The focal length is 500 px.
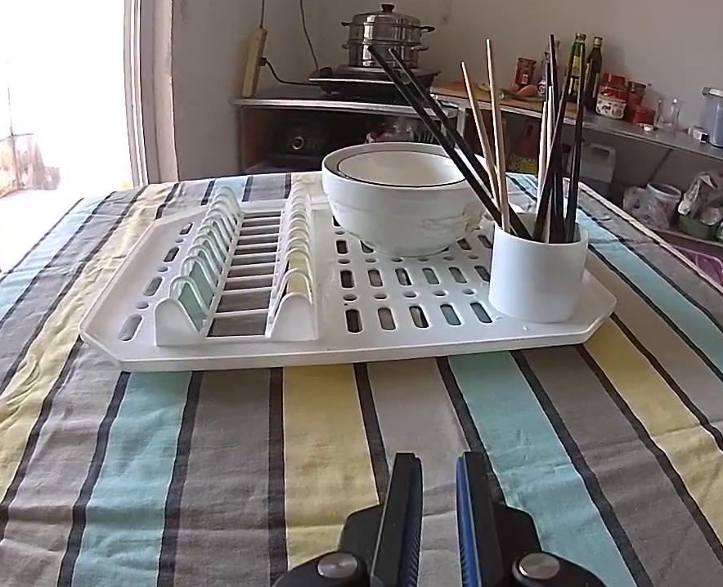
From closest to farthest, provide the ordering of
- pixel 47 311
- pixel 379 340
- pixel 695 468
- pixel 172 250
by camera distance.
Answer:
pixel 695 468
pixel 379 340
pixel 47 311
pixel 172 250

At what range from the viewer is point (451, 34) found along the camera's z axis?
165.3cm

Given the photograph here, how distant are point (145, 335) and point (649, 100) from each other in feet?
5.655

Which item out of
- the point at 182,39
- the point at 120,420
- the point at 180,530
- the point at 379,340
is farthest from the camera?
the point at 182,39

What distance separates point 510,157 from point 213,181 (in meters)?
1.232

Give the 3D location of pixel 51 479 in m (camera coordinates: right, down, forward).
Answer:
(-0.173, 0.093, 0.222)

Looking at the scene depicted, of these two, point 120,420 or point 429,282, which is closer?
point 120,420

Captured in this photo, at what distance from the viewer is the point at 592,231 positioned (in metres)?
0.525

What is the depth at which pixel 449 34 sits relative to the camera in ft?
5.431

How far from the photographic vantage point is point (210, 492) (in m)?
0.223

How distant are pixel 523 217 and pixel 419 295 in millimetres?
98

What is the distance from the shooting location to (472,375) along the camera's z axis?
0.303 meters

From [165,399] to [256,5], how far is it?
158.7 cm

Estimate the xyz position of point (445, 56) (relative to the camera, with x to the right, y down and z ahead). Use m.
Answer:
(0.277, -0.878, 1.693)

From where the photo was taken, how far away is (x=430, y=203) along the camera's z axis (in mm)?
380

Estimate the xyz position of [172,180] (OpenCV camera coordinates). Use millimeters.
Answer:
(-589, -352, 1456)

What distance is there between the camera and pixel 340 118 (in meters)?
1.619

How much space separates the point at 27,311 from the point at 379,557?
42.2 centimetres

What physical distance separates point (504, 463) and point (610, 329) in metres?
0.175

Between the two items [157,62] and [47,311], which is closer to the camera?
[47,311]

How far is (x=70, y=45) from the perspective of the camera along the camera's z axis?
4.919ft

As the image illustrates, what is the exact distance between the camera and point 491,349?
0.307m
